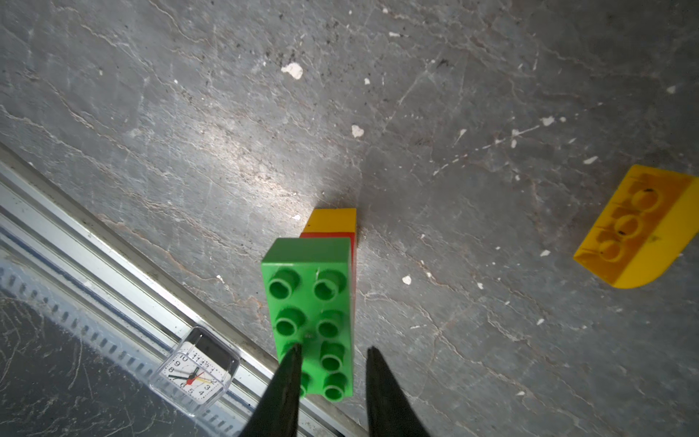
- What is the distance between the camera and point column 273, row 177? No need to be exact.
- 7 in
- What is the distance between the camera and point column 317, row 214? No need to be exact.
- 7 in
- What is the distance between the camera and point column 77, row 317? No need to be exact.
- 10 in
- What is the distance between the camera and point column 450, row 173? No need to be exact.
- 6 in
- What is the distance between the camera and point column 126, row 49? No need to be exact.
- 6 in
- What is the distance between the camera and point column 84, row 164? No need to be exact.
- 7 in
